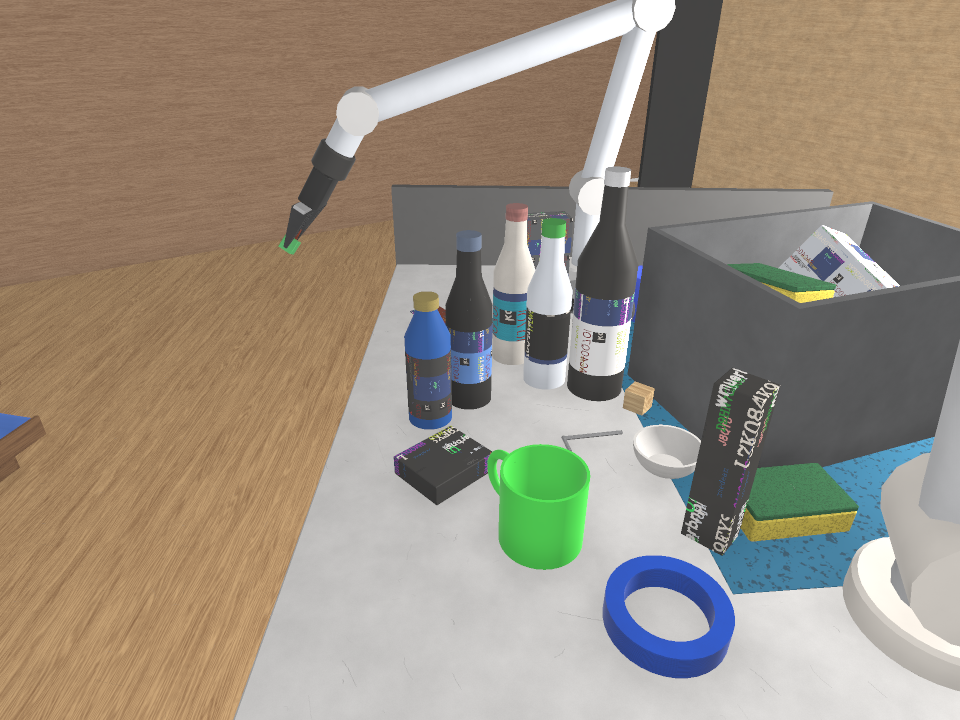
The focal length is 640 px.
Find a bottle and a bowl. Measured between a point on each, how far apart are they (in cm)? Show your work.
Bottle: at (548, 312), depth ≈ 83.4 cm
Bowl: at (666, 450), depth ≈ 76.2 cm
Offset in the image plane ≈ 21.6 cm
Depth offset = 83.4 - 76.2 = 7.2 cm
Distance = √(offset in the image plane² + depth offset²) = √(21.6² + 7.2²) = 22.8 cm
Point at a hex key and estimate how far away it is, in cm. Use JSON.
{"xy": [588, 436], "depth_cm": 79.3}
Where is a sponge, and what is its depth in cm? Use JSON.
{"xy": [796, 504], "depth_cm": 64.2}
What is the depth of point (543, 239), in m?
0.809
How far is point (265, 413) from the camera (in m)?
2.292
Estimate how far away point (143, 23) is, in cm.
311.5
